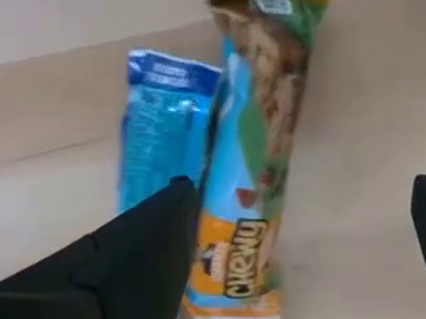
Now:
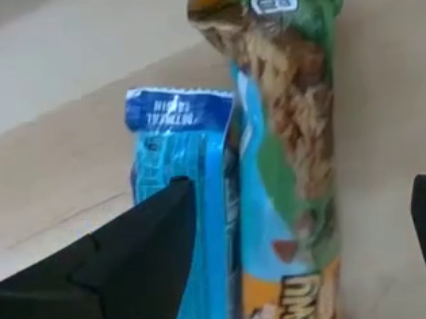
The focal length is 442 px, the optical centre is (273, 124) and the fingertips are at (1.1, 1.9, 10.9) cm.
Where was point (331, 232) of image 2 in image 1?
[281, 192]
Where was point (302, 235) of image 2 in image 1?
[261, 188]
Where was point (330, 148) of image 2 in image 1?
[294, 122]
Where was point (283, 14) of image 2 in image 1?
[281, 15]
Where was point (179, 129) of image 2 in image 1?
[174, 89]
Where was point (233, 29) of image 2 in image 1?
[241, 18]
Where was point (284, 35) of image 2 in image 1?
[279, 32]
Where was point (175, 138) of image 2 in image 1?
[169, 96]
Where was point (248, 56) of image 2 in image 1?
[249, 41]
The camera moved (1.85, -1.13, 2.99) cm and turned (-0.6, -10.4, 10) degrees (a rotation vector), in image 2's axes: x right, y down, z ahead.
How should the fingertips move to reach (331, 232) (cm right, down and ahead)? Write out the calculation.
In image 1: (281, 192)
Lens distortion: small
Corrected for the turn = (281, 192) rotated by (0.6, 10.4, -10) degrees = (374, 179)
Shift in y = 179 - 232 = -53 px
Pixels from centre = 179 - 124 = 55 px
Depth = (focal length * move down - pixels from centre * move ahead) / shift = (442 * (-1.13) - 55 * 2.99) / (-53) = (-499.46 - 164.45) / (-53) = -663.91 / (-53) = 12.5 cm
Right of the camera = (x - centre x) * depth / focal length = (331 - 273) * 12.5 / 442 = 1.6 cm
Down from the camera = (y - centre y) * depth / focal length = (232 - 124) * 12.5 / 442 = 3.1 cm
From the fingertips = (right, down, depth) - fingertips = (1.6, 3.1, 12.5) - (1.1, 1.9, 10.9) = (0.5, 1.2, 1.6) cm
Between the fingers? maybe
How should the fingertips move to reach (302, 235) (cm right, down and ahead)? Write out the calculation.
In image 1: (261, 188)
Lens distortion: small
Corrected for the turn = (261, 188) rotated by (0.6, 10.4, -10) degrees = (352, 178)
Shift in y = 178 - 235 = -57 px
Pixels from centre = 178 - 124 = 54 px
Depth = (focal length * move down - pixels from centre * move ahead) / shift = (442 * (-1.13) - 54 * 2.99) / (-57) = (-499.46 - 161.46) / (-57) = -660.92 / (-57) = 11.6 cm
Right of the camera = (x - centre x) * depth / focal length = (302 - 273) * 11.6 / 442 = 0.8 cm
Down from the camera = (y - centre y) * depth / focal length = (235 - 124) * 11.6 / 442 = 2.9 cm
From the fingertips = (right, down, depth) - fingertips = (0.8, 2.9, 11.6) - (1.1, 1.9, 10.9) = (-0.3, 1.0, 0.7) cm
Between the fingers? maybe
